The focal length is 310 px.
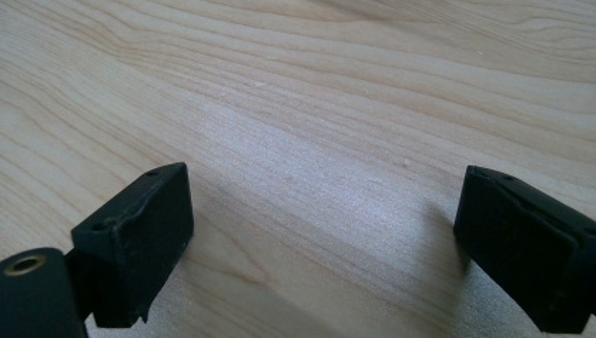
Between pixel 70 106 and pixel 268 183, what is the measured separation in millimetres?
86

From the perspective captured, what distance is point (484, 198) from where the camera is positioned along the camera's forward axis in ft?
0.26

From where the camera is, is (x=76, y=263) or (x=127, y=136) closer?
(x=76, y=263)

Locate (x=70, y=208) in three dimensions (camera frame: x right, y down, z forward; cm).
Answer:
(-7.5, 1.3, 10.2)

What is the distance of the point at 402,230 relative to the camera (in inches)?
3.92

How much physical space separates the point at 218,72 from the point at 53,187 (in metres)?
0.07

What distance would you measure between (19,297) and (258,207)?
0.06m

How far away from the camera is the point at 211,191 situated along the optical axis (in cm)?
10.5

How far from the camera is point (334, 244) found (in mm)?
97

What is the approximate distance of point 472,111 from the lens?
121mm

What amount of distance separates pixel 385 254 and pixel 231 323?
1.96 inches

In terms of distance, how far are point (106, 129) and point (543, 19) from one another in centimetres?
19.7

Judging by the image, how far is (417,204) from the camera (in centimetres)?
10.3

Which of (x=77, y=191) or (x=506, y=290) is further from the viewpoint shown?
(x=77, y=191)

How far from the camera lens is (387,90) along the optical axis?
12.5 cm

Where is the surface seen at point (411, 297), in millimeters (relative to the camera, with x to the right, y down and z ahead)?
(33, 38, 91)

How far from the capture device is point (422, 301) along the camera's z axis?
0.09 metres

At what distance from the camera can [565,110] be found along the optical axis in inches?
4.76

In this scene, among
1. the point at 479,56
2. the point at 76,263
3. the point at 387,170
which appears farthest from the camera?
the point at 479,56

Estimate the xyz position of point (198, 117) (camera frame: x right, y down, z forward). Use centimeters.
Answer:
(-3.8, -2.0, 11.9)

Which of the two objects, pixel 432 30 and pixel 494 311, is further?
pixel 432 30

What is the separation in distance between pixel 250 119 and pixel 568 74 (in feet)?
0.44

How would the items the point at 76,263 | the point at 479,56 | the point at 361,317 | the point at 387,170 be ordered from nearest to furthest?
the point at 76,263
the point at 361,317
the point at 387,170
the point at 479,56
